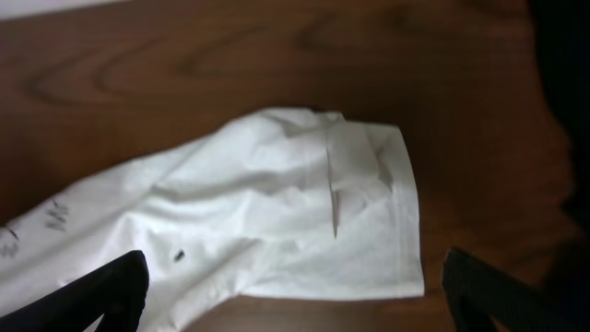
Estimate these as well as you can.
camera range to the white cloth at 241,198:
24.5 cm
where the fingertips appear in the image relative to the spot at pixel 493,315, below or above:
above
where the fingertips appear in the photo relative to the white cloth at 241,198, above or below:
below
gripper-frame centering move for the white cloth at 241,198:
left by 4.3 cm and down by 5.6 cm
